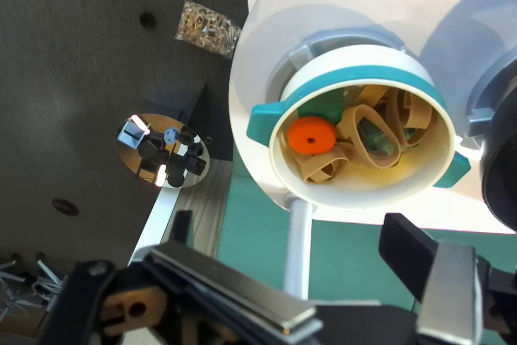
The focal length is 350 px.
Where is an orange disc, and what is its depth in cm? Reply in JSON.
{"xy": [312, 135], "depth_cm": 26.5}
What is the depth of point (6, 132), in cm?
222.2
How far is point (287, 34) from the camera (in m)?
0.28
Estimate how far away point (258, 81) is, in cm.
31.8
